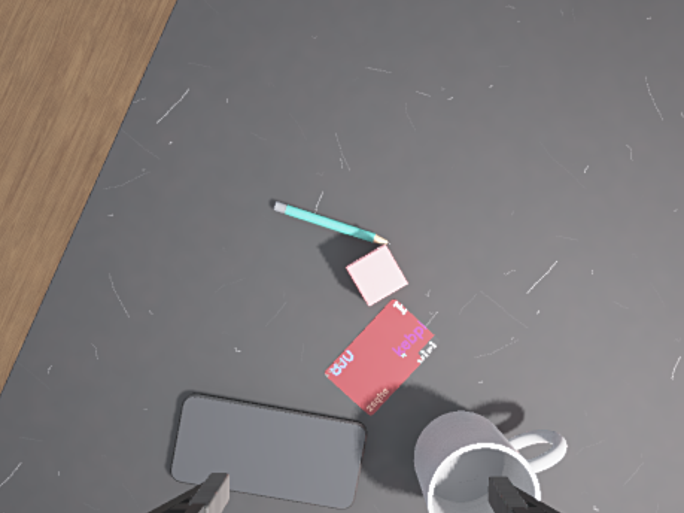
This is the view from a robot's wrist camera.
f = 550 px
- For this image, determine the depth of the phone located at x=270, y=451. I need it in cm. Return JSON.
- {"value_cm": 44.5}
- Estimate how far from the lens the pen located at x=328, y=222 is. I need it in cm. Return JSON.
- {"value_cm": 44.6}
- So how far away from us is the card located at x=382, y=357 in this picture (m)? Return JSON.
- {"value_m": 0.452}
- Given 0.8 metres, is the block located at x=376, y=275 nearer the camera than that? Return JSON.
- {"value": true}
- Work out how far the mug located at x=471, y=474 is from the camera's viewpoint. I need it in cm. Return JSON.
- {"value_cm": 44.8}
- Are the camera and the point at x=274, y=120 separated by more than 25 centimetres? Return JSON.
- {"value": true}
